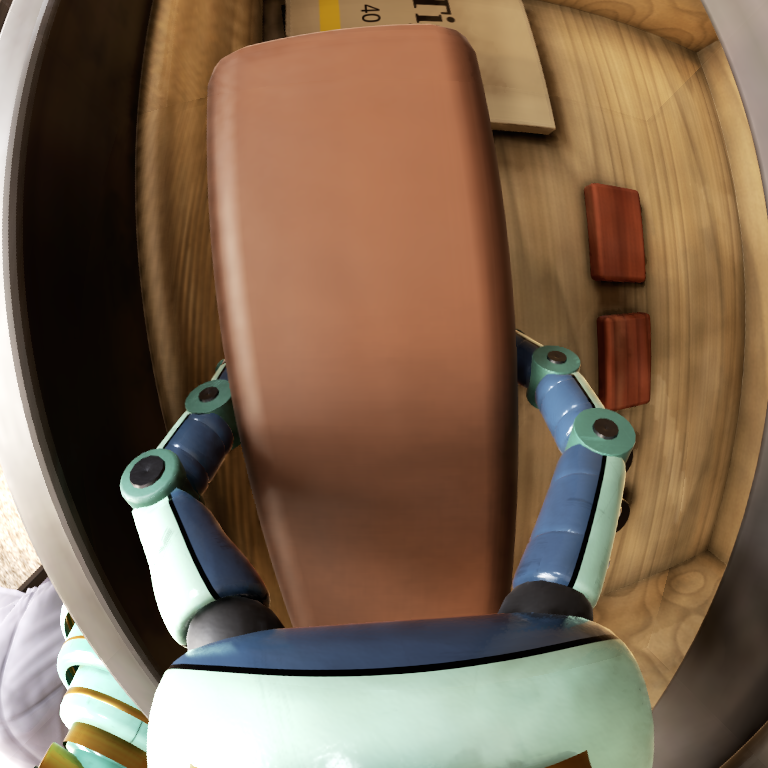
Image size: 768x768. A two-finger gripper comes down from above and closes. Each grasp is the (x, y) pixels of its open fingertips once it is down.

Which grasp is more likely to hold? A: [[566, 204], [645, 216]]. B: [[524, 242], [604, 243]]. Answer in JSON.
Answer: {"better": "A", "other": "finger_hits_object"}

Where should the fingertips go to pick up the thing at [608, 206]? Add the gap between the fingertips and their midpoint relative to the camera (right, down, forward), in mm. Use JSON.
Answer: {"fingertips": [[582, 179], [633, 290]], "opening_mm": 90, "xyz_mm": [163, -107, 234]}

